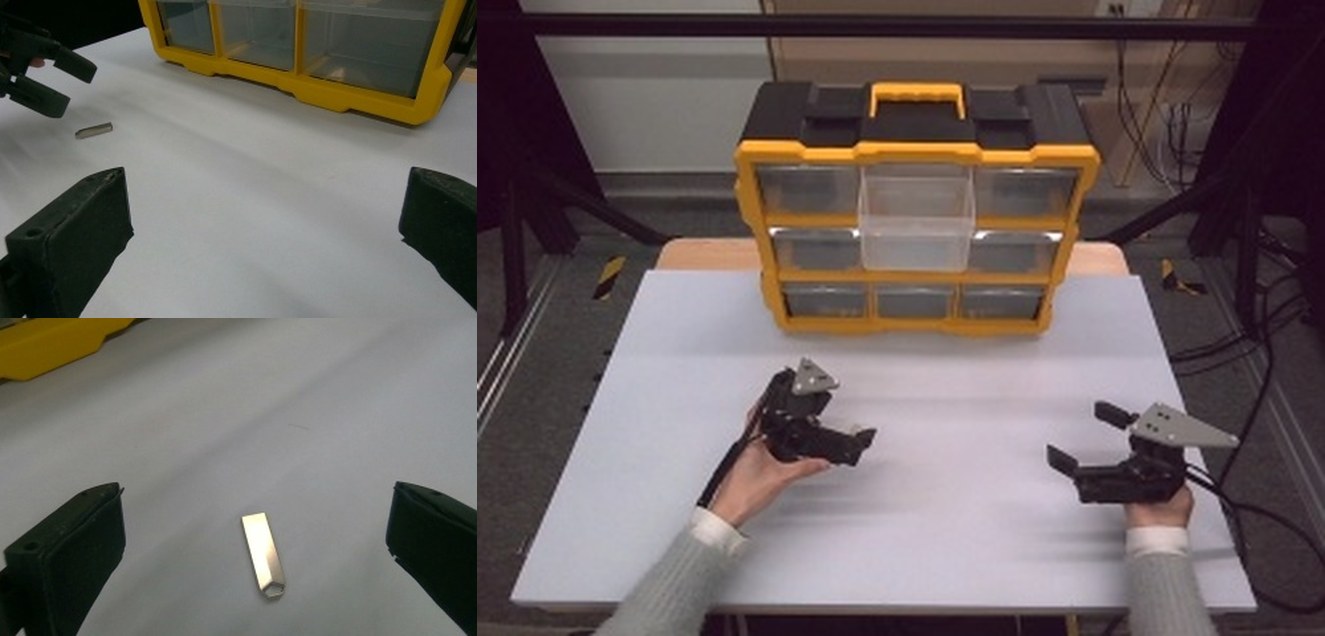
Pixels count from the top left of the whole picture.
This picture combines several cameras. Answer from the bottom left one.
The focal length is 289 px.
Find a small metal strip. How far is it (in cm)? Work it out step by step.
Pixel: (262, 554)
Edge pixels: (253, 514), (275, 598)
Span in pixels = sqrt((275 - 253)^2 + (598 - 514)^2) = 87 px
Physical span ≈ 3.8 cm
Distance = focal length * physical span / span in pixels = 289 * 3.8 / 87 = 12.6 cm
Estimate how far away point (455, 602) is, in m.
0.070
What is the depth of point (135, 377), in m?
0.181
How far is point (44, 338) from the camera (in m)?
0.163
